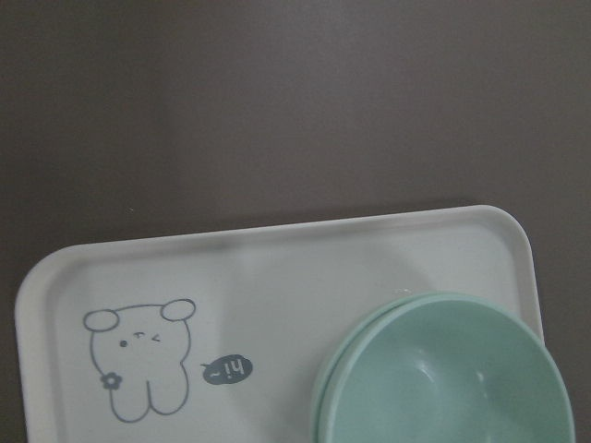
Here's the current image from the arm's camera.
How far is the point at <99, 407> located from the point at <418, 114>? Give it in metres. Straight line: 0.255 m.
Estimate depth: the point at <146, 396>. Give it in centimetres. Maybe 23.3 cm.
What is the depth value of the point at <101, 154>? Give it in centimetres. 23.7 cm from the camera.
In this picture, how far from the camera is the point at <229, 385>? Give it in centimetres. It's 24.2 cm away.
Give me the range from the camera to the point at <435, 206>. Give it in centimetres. It's roughly 27.8 cm from the lens.
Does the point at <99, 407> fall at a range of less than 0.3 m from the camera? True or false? true
